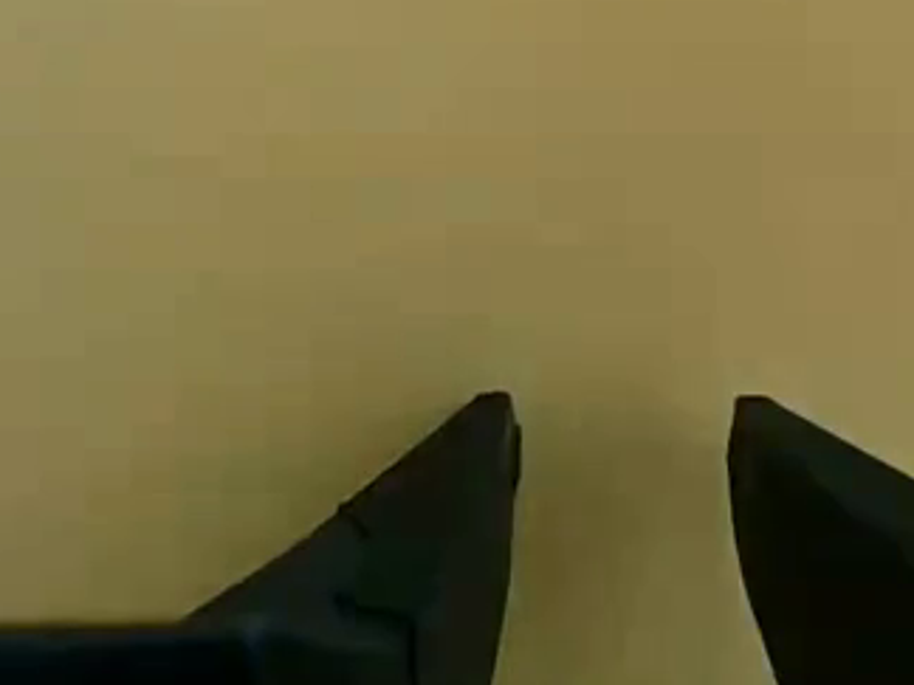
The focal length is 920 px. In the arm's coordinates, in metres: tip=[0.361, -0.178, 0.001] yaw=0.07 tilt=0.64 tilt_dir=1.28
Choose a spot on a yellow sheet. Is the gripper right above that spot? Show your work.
Yellow sheet: at (537, 83)
Going straight down, the gripper lands at: (627, 446)
Error right in the picture ≈ -0.013 m
Error up in the picture ≈ 0.044 m
Picture right, in the arm's axes = (cos(yaw), sin(yaw)) = (cos(0.07), sin(0.07)) = (0.998, 0.070)
Picture up, in the arm's axes = (-sin(yaw), cos(yaw)) = (-0.070, 0.998)
Move = error right × picture right + error up × picture up = -0.013 × (0.998, 0.070) + 0.044 × (-0.070, 0.998) = (-0.016, 0.043) m
Target = tip + move = (0.361, -0.178) + (-0.016, 0.043) = (0.345, -0.135) m
Length of the move = √((-0.016)² + 0.043²) = 0.046 m
Lined up (within 0.02 m)? 0.046 ≥ 0.02, so no
